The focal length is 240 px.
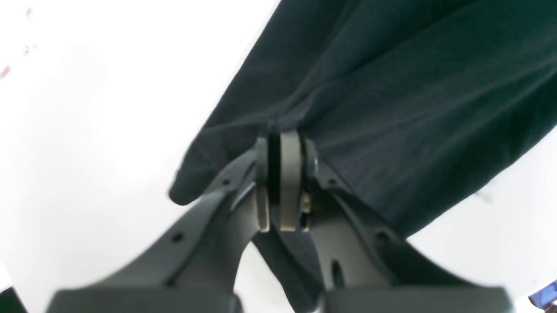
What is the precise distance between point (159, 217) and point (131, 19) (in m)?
0.18

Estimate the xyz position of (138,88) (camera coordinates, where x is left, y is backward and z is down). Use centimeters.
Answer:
(13.1, -21.2, -6.3)

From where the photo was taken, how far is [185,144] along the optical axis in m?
0.21

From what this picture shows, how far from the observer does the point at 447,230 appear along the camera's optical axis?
0.18 m

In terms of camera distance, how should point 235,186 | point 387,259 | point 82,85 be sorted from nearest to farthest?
point 387,259
point 235,186
point 82,85

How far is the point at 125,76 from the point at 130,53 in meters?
0.02

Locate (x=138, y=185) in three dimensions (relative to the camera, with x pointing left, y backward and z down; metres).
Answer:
(0.141, -0.230, 0.026)

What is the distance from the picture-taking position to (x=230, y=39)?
7.42 inches

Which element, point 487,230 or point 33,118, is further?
point 33,118

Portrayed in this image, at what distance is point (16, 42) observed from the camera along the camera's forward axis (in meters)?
0.23

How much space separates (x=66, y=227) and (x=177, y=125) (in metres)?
0.19

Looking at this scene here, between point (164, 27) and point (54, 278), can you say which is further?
point (54, 278)

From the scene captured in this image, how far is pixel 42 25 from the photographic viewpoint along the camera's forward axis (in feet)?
0.73

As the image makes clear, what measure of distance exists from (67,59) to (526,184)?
0.40 meters

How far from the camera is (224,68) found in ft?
0.63

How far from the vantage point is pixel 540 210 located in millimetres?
164

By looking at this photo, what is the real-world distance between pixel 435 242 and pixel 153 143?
0.828 ft

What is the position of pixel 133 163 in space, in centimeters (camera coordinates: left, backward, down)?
(14.4, -22.7, 0.4)

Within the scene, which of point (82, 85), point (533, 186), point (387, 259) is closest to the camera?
point (387, 259)

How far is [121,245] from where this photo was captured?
0.813 ft

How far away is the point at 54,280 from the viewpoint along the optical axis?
0.28 m
